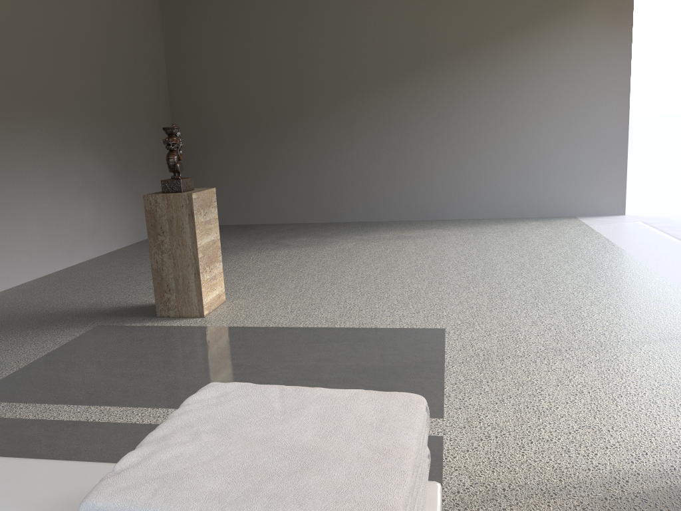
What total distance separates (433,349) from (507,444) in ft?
2.75

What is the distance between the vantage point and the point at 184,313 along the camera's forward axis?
3320mm

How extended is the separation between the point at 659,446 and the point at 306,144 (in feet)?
17.3

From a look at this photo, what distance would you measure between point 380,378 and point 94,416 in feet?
3.57

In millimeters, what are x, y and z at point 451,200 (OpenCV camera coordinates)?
(1202, -532, 6401)

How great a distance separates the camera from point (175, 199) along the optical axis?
10.5 ft

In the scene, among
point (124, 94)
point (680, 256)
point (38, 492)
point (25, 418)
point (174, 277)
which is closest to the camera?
point (38, 492)

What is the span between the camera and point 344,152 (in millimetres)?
6502

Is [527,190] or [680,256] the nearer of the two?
[680,256]

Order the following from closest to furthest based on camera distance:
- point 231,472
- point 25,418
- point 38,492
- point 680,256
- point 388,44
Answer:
point 231,472, point 38,492, point 25,418, point 680,256, point 388,44

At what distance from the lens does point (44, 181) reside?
4646 millimetres

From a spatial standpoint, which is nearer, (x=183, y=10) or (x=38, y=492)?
(x=38, y=492)

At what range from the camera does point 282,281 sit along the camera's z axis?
4053 mm

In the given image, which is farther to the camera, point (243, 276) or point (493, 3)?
point (493, 3)

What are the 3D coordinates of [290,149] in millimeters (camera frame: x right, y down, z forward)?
(-555, -1122, 6605)

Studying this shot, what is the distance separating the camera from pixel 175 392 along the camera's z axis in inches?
91.7

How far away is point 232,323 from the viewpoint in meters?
3.17

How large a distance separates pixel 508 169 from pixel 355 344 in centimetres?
409

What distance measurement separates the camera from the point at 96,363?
106 inches

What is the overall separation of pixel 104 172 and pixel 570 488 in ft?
16.3

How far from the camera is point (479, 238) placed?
5242 mm

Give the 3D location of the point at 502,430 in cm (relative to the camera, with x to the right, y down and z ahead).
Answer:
(52, 58, 191)

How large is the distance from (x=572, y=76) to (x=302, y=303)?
411 cm
